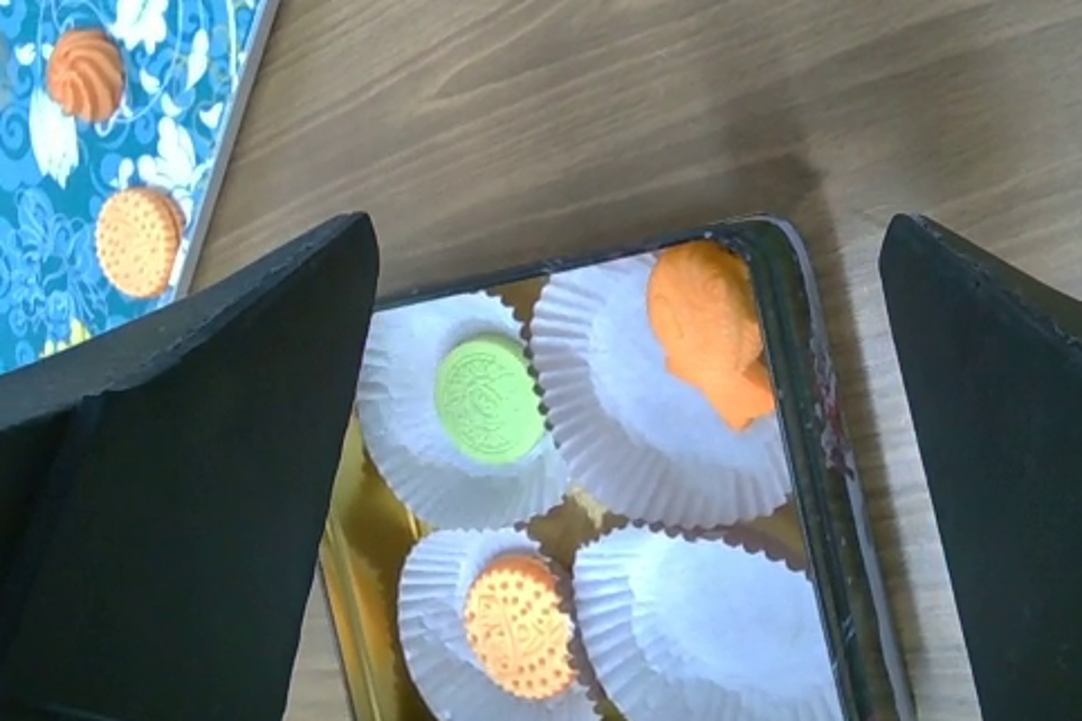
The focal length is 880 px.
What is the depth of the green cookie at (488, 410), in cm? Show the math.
True span ≈ 4.2 cm
Edges: (468, 342), (505, 464)
Span in the image = √((505 − 468)² + (464 − 342)²) = 127 px
Depth = focal length × true span ÷ span in the image = 880 × 4.2 ÷ 127 = 29.1 cm
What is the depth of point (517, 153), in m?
0.294
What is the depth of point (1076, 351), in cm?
8.9
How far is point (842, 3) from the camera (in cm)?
24.3
